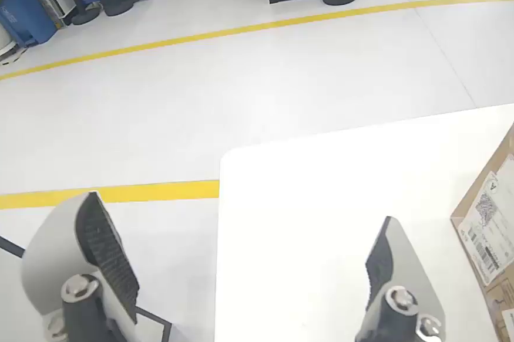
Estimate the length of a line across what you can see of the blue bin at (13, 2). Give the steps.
Real size ≈ 39.0 cm
Edges: (1, 23), (40, 1)
Apparent size = √((40 - 1)² + (23 - 1)²) = 45 px
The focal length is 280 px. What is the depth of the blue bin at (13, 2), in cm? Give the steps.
Depth = focal length · real size / apparent size = 280 · 39.0 / 45 = 242.7 cm
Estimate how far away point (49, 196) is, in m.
1.361
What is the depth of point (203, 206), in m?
1.181
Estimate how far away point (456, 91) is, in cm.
134.5
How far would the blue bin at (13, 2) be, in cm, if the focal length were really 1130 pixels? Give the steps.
Depth = focal length · real size / apparent size = 1130 · 39.0 / 45 = 979.3 cm
